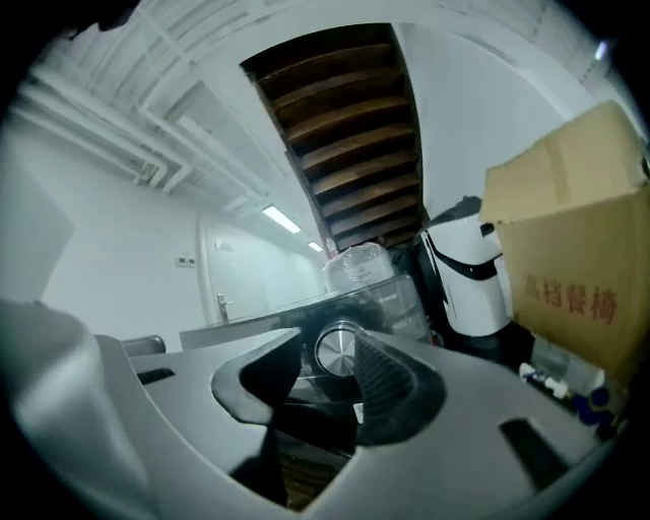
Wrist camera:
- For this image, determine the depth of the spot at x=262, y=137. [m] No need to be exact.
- Roughly 1.19 meters from the viewpoint.
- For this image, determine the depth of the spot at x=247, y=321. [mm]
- That's 218 millimeters.
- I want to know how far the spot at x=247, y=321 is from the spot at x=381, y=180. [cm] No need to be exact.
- ~178 centimeters
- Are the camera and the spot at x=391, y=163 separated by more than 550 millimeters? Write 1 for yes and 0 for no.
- 1
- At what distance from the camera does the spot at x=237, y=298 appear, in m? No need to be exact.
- The spot at x=237, y=298 sits about 1.73 meters away.
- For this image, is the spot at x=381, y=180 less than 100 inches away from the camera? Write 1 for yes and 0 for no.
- 1
